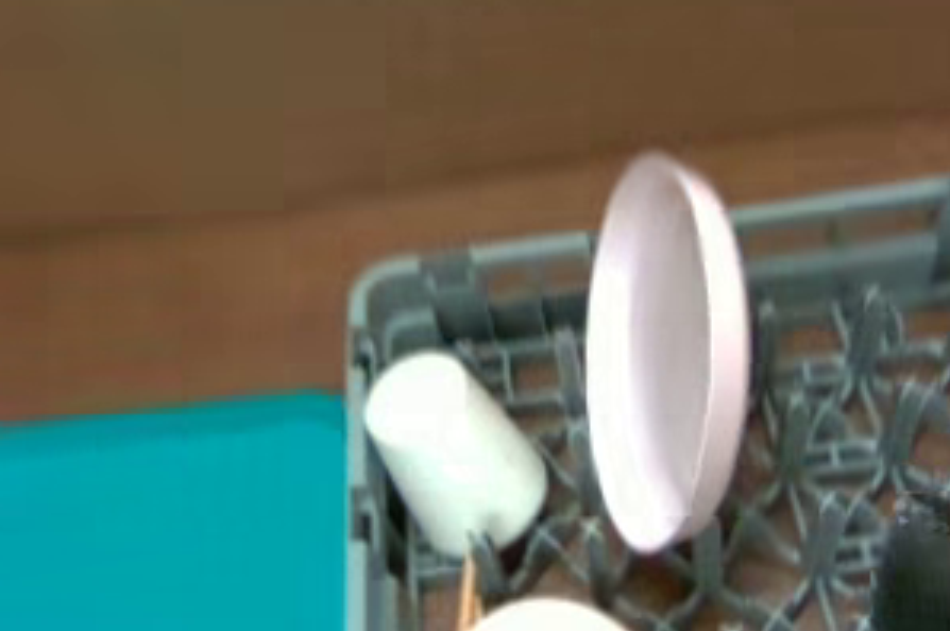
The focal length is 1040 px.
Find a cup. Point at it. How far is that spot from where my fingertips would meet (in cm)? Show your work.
Where the fingertips would meet: pixel (374, 548), depth: about 9.5 cm
Cup: pixel (460, 457), depth: about 50.1 cm
Ahead = object depth - fingertip depth = 50.1 - 9.5 = 40.6 cm
Right of the fingertips: about 4.1 cm
Down from the fingertips: about 10.5 cm
Total distance = sqrt(ahead^2 + right^2 + down^2) = sqrt(40.6^2 + 4.1^2 + 10.5^2) = 42.1 cm
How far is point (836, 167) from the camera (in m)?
0.687
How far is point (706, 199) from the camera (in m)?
0.441
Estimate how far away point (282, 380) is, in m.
0.685
